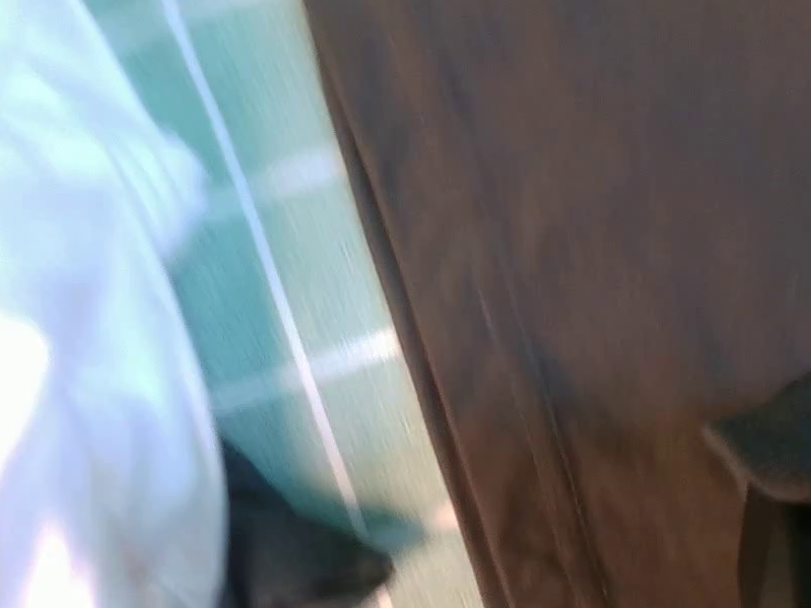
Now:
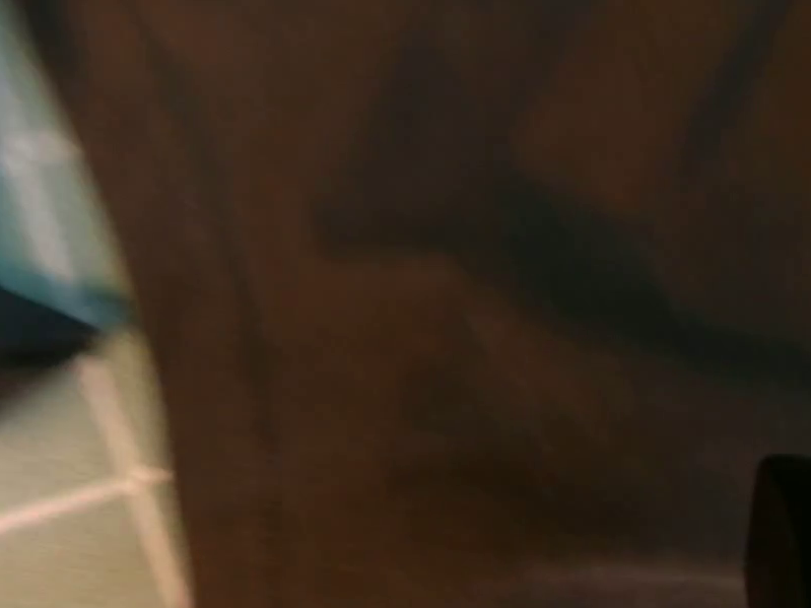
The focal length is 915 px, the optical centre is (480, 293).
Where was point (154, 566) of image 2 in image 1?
out of view
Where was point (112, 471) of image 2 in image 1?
out of view
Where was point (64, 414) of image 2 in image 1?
out of view
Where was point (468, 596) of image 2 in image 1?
out of view
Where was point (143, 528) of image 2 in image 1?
out of view
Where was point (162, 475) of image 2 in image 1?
out of view
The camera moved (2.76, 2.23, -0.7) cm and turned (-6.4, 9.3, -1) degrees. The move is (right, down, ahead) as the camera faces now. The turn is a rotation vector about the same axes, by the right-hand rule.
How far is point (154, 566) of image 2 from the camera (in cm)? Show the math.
In image 1: out of view, so can't triangulate
Depth by eye ≈ 19.6 cm
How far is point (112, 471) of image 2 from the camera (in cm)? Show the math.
In image 1: out of view, so can't triangulate
Depth by eye ≈ 19.2 cm
